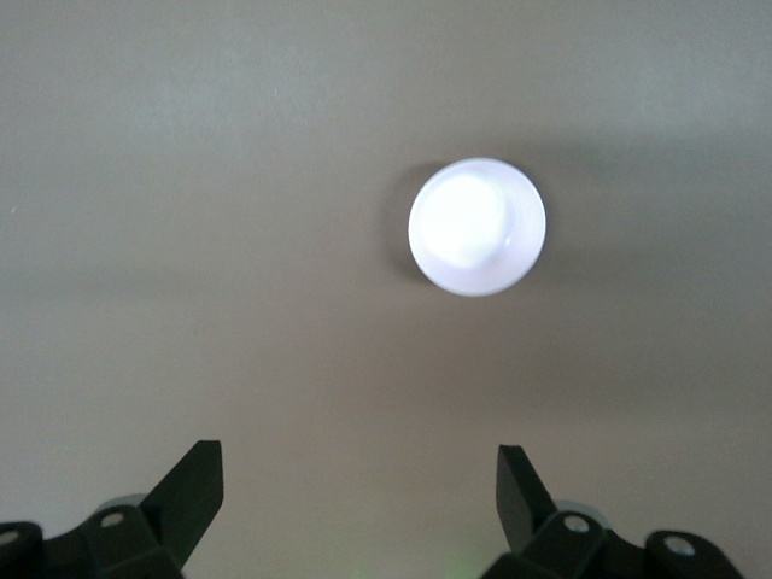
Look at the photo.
Euclidean distance, fingertips → the pink bowl at pixel column 477, row 227? Roughly is fine. Answer in a sentence.
=> The Euclidean distance from the gripper fingertips to the pink bowl at pixel column 477, row 227 is 31 cm.
